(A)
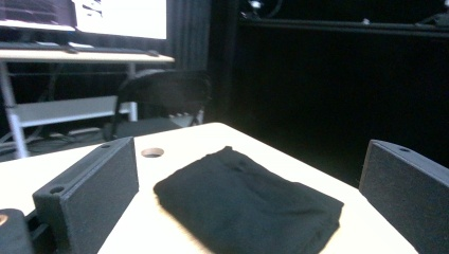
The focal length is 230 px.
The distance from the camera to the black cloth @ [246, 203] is 29.9 centimeters.
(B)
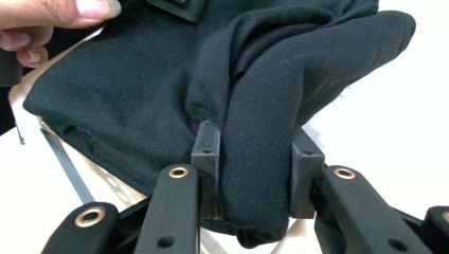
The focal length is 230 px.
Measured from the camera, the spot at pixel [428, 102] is 18.8 centimeters away.
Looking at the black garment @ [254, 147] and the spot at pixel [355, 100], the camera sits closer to the black garment @ [254, 147].
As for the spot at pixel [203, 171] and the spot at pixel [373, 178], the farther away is the spot at pixel [373, 178].
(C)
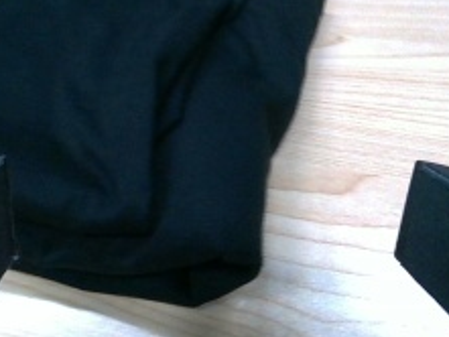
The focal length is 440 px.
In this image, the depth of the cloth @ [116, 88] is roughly 16.8 centimeters.
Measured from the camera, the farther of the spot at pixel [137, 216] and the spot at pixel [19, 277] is the spot at pixel [19, 277].
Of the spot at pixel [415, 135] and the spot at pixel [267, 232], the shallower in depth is the spot at pixel [267, 232].
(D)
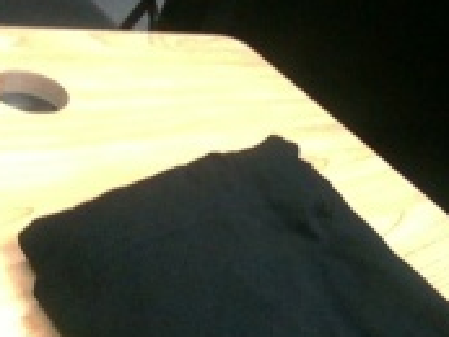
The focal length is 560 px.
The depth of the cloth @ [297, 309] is 23.1 centimeters.
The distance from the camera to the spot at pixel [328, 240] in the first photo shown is 29.3 centimeters.
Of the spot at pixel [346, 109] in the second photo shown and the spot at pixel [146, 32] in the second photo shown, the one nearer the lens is the spot at pixel [146, 32] in the second photo shown.
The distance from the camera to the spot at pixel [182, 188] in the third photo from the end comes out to 6.3 centimeters.
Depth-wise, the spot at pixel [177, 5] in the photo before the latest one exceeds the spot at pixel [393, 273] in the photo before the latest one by 5.3 centimeters.
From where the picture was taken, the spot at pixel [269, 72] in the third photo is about 19.0 centimeters away.
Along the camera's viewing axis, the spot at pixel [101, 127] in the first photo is 199.5 centimeters out.
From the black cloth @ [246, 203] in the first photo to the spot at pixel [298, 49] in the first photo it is 108.5 centimeters.
